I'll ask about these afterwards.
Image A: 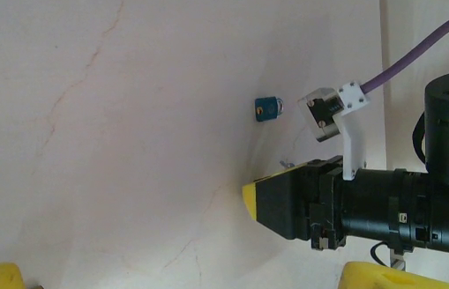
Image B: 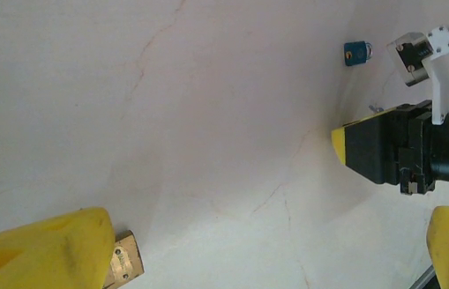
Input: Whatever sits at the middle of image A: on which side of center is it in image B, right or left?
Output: Right
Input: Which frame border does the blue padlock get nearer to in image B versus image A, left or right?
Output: Right
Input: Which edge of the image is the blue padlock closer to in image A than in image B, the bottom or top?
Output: Bottom
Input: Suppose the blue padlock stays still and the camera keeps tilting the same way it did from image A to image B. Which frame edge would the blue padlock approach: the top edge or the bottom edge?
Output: The top edge
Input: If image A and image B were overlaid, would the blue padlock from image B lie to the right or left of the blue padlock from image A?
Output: Right
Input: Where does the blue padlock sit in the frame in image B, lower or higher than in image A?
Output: Higher
